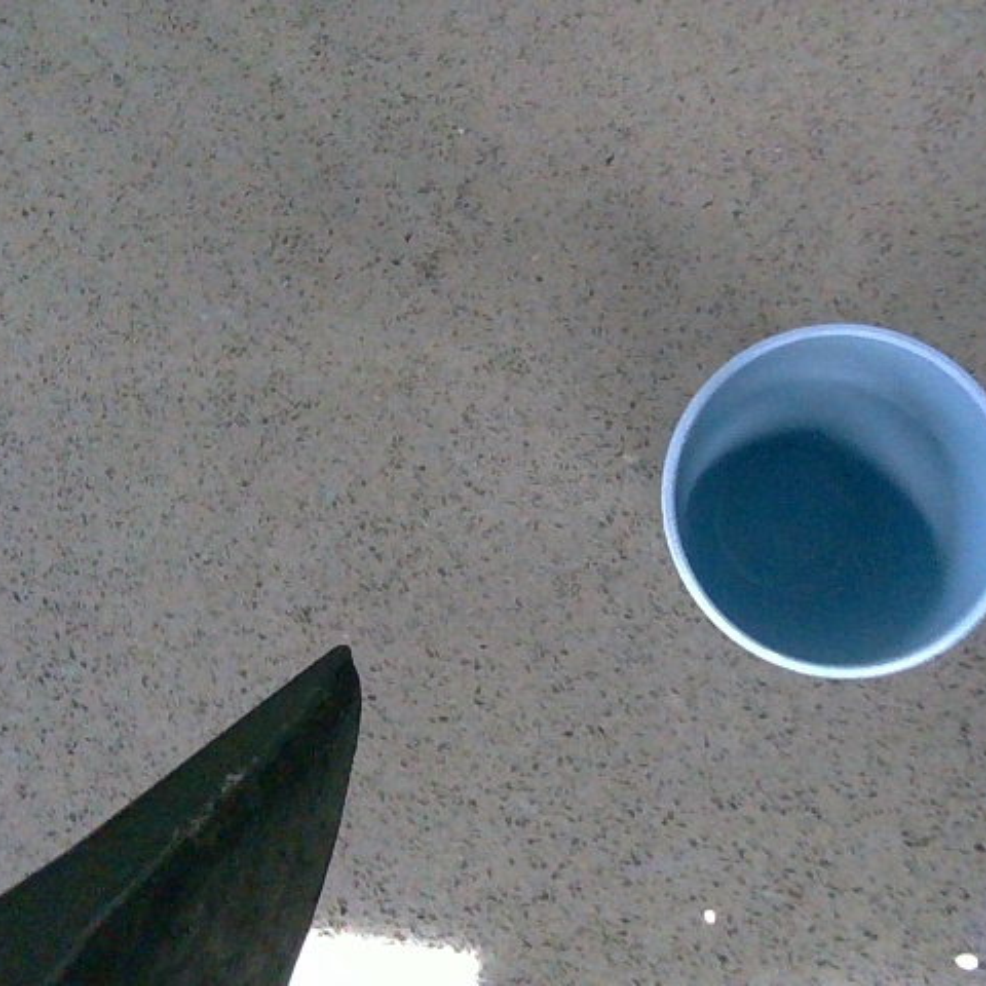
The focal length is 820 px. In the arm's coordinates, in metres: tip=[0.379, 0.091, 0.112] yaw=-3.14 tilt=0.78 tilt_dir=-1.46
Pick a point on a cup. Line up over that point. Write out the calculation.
Cup: pixel (845, 487)
Going straight down, the gripper lands at: (683, 701)
Gap right in the picture ≈ 0.054 m
Gap up in the picture ≈ 0.072 m
Picture right, in the arm's axes = (cos(yaw), sin(yaw)) = (cos(-3.14), sin(-3.14)) = (-1.000, -0.002)
Picture up, in the arm's axes = (-sin(yaw), cos(yaw)) = (0.002, -1.000)
Move = gap right * picture right + gap up * picture up = 0.054 * (-1.000, -0.002) + 0.072 * (0.002, -1.000) = (-0.054, -0.072) m
New position = tip + move = (0.379, 0.091) + (-0.054, -0.072) = (0.325, 0.019) m
Distance to move = sqrt((-0.054)^2 + (-0.072)^2) = 0.090 m
Lined up before moving (within 0.02 m)? 0.090 >= 0.02, so no
